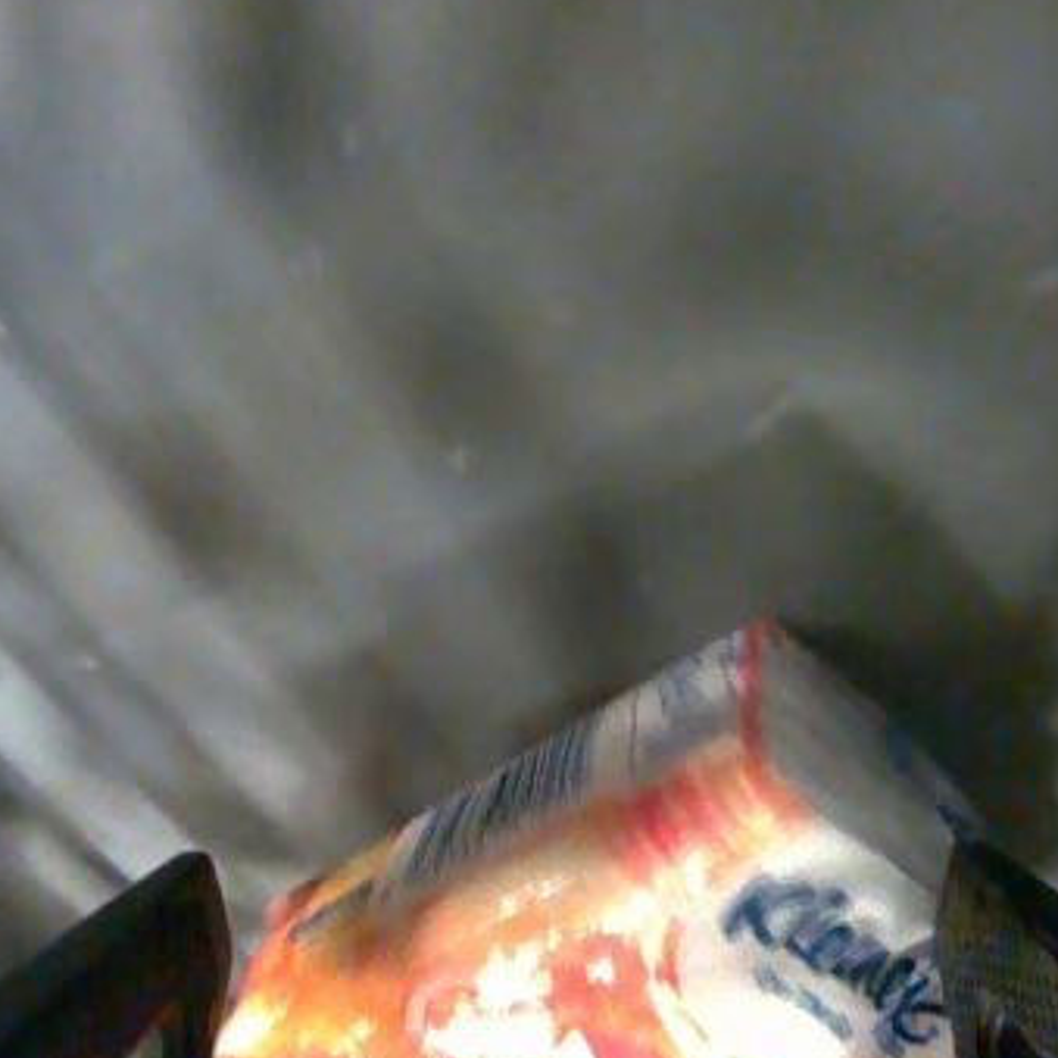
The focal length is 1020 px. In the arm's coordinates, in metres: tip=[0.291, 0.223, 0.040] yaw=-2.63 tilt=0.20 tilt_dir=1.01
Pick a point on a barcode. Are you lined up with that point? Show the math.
Barcode: pixel (541, 778)
Spot straight below the gripper: (579, 903)
Gap right in the picture ≈ -0.004 m
Gap up in the picture ≈ 0.011 m
Picture right, in the arm's axes = (cos(yaw), sin(yaw)) = (cos(-2.63), sin(-2.63)) = (-0.872, -0.490)
Picture up, in the arm's axes = (-sin(yaw), cos(yaw)) = (0.490, -0.872)
Move = gap right × picture right + gap up × picture up = -0.004 × (-0.872, -0.490) + 0.011 × (0.490, -0.872) = (0.009, -0.008) m
New position = tip + move = (0.291, 0.223) + (0.009, -0.008) = (0.300, 0.215) m
Length of the move = √(0.009² + (-0.008)²) = 0.012 m
Lined up (within 0.02 m)? 0.012 < 0.02, so yes
